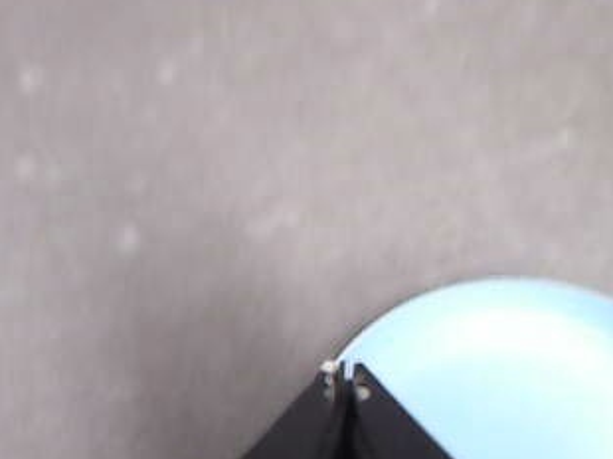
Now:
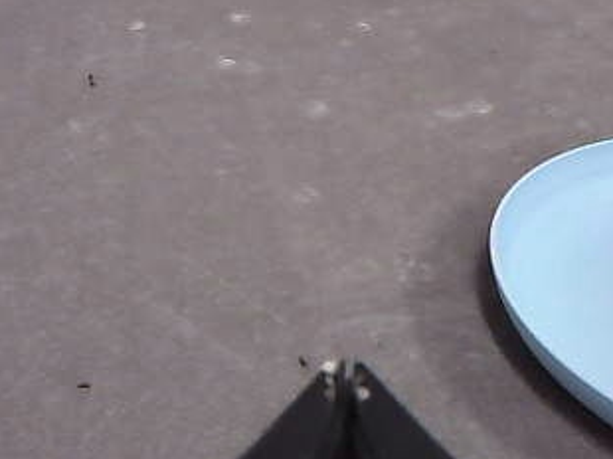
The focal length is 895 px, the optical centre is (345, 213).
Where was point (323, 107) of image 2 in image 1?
[133, 236]
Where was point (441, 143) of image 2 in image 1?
[252, 277]
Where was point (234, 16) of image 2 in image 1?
[25, 78]
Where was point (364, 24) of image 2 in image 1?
[168, 75]
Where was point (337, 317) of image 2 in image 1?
out of view
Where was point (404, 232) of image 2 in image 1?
[221, 427]
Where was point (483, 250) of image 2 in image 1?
hidden
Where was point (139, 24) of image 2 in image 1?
out of view
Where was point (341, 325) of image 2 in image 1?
out of view
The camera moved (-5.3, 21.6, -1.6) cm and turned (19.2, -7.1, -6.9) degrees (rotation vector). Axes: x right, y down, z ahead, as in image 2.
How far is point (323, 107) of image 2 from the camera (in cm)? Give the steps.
Same point in image 1: (133, 236)
Lens distortion: small
Without the rotation = (133, 236) rotated by (-19.2, 7.1, 6.9) degrees = (219, 525)
Shift in y = 525 - 107 = 418 px
Pixels from centre = 525 - 213 = 312 px
Depth = (focal length * move down - pixels from centre * move ahead) / shift = (895 * 21.6 - 312 * (-1.6)) / 418 = (19332 - (-499.2)) / 418 = 19831.2 / 418 = 47.4 cm
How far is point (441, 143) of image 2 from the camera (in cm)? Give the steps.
Same point in image 1: (252, 277)
Lens distortion: small
Without the rotation = (252, 277) rotated by (-19.2, 7.1, 6.9) degrees = (334, 590)
Shift in y = 590 - 143 = 447 px
Pixels from centre = 590 - 213 = 377 px
Depth = (focal length * move down - pixels from centre * move ahead) / shift = (895 * 21.6 - 377 * (-1.6)) / 447 = (19332 - (-603.2)) / 447 = 19935.2 / 447 = 44.6 cm
